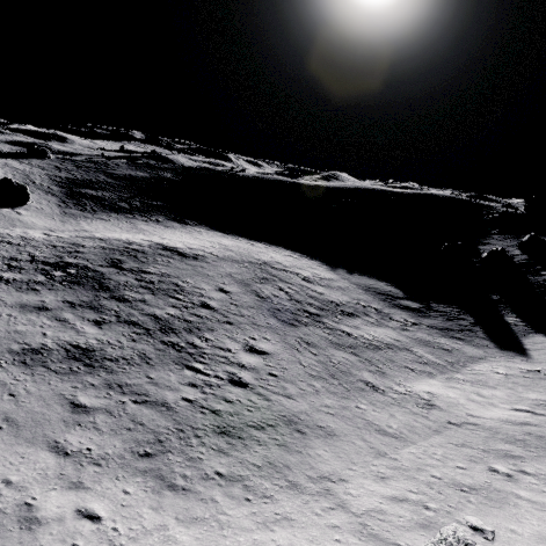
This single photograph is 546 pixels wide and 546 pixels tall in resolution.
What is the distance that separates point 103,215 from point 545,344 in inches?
1798

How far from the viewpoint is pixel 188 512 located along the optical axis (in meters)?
10.9

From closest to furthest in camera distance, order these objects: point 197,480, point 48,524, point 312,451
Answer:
point 48,524 → point 197,480 → point 312,451

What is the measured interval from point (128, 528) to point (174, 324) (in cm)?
1221

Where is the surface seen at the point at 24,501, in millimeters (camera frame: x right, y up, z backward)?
(-6278, -5766, -10521)

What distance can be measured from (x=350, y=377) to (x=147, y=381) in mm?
9767

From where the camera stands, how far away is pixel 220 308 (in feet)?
80.1

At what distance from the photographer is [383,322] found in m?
27.3

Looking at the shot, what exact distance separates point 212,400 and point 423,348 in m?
14.8

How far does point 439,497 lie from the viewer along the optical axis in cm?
1192

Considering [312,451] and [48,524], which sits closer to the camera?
[48,524]

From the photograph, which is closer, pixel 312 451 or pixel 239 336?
pixel 312 451

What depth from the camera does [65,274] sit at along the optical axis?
25.8 metres

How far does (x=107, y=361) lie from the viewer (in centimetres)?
1756

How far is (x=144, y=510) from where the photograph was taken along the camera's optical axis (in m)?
10.7

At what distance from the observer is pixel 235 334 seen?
21708mm

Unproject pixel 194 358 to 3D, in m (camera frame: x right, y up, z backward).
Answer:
(-3.76, -4.09, -18.82)

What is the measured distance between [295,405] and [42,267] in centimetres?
2020

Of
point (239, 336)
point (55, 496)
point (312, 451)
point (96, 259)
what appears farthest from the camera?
point (96, 259)

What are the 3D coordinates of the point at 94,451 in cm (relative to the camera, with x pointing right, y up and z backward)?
(-553, -552, -1260)

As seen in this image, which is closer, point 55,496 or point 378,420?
point 55,496

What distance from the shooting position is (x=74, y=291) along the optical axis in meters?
23.6

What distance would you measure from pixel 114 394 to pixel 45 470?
12.9ft
